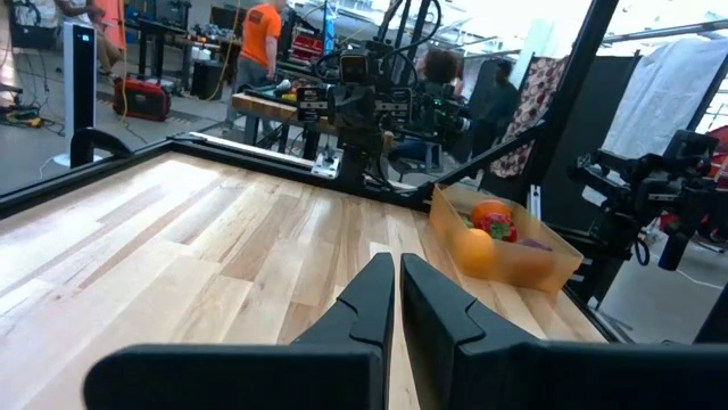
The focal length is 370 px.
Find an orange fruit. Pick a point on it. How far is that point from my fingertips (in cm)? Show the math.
Where the fingertips would meet: pixel (400, 272), depth ~ 11.0 cm
Orange fruit: pixel (473, 246), depth ~ 54.8 cm
Ahead = object depth - fingertip depth = 54.8 - 11.0 = 43.8 cm
Right of the fingertips ~ 15.0 cm
Down from the fingertips ~ 3.8 cm
Distance = sqrt(ahead**2 + right**2 + down**2) = sqrt(43.8**2 + 15.0**2 + 3.8**2) = 46.5 cm
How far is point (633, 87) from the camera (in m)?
2.883
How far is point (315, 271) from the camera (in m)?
0.457
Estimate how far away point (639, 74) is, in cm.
286.0
